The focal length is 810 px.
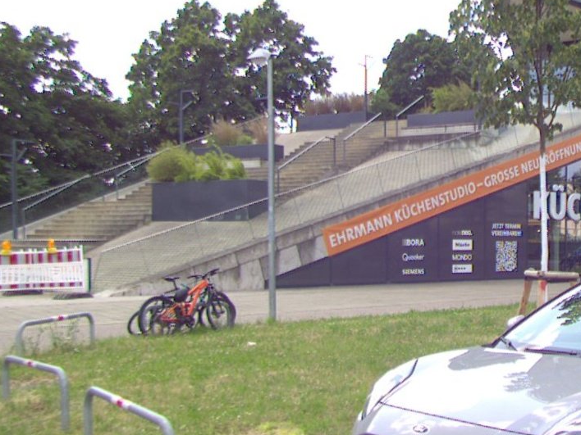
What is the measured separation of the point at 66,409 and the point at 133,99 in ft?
154

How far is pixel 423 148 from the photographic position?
30455 mm

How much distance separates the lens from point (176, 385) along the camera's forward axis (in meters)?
8.40

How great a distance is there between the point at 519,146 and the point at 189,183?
11104 mm

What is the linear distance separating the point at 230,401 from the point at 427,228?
18288mm

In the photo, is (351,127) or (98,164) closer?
(351,127)

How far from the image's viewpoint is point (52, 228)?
28836 millimetres

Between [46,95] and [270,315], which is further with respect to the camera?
[46,95]

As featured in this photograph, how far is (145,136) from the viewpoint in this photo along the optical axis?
51.0m

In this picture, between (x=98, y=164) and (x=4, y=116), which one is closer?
(x=4, y=116)

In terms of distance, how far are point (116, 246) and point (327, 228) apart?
6420 millimetres

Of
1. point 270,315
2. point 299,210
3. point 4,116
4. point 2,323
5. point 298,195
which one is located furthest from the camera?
point 4,116

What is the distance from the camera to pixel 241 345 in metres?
11.1

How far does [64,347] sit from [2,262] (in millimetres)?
11038

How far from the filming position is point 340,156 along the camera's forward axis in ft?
101

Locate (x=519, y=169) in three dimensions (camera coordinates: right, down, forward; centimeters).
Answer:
(783, -161, 2713)

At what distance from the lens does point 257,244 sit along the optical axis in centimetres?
2232

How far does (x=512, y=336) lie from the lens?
4385 mm

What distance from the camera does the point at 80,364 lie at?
32.2 feet

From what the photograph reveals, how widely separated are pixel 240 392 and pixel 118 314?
901cm

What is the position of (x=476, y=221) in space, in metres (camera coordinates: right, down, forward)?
(6.08, 0.12, 26.15)

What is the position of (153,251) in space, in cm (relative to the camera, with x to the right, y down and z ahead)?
(-375, 96, 2398)

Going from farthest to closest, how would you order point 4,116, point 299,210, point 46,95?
1. point 46,95
2. point 4,116
3. point 299,210
